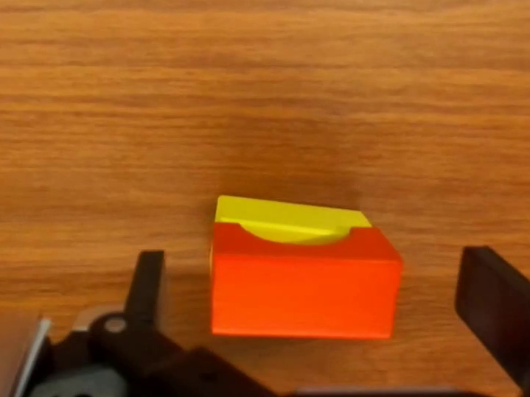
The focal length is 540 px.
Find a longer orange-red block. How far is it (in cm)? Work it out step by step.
Position in the image: (293, 289)
Endpoints: (211, 278), (398, 284)
Size in the image = √((398 − 211)² + (284 − 278)²) = 187 px
Physical size ≈ 6.5 cm
Distance = focal length × physical size / size in the image = 540 × 6.5 / 187 = 18.8 cm
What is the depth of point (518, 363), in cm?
13.1
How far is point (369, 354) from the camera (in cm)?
26.1
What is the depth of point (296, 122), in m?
0.223
